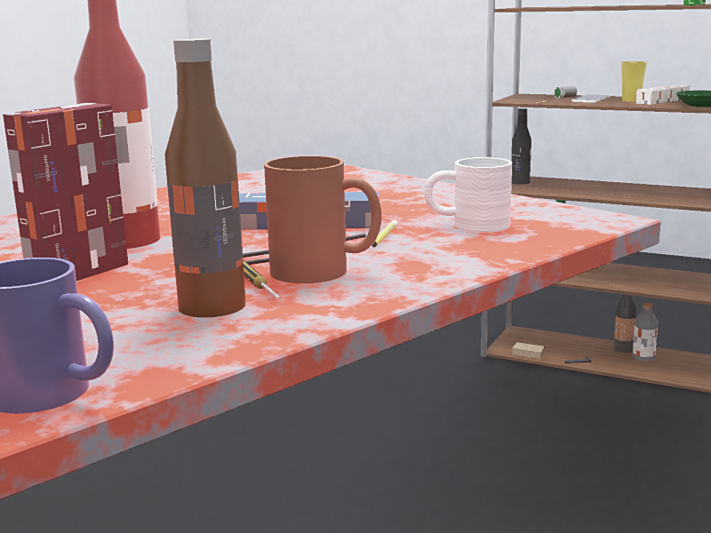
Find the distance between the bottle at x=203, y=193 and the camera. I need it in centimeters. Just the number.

71.5

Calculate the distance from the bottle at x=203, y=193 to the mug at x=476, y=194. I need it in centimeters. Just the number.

37.7

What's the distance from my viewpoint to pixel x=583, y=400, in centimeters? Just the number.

246.3

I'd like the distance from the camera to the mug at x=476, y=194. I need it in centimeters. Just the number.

98.4

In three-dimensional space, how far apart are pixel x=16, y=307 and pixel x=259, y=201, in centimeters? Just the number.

48.8

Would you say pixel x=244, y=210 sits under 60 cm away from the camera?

No.

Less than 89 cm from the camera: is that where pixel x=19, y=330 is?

Yes.

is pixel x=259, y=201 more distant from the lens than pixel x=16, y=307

Yes.

